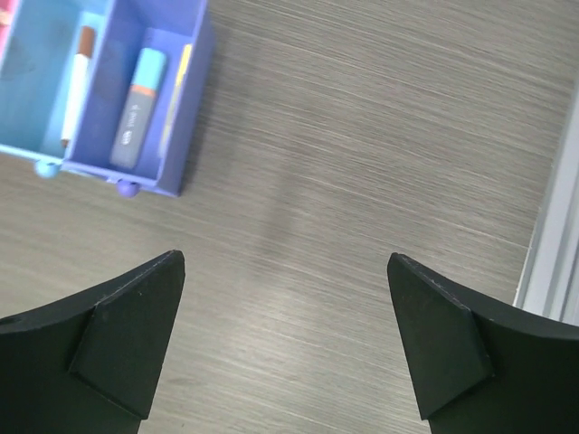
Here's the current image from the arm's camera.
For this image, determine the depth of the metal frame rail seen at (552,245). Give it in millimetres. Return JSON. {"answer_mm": 360}
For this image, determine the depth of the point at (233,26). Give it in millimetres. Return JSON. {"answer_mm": 366}
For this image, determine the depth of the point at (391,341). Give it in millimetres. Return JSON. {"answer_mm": 345}
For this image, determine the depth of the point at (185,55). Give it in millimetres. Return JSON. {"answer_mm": 348}
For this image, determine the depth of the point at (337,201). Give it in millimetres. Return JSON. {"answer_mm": 355}
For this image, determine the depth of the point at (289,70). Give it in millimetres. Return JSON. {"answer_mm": 364}
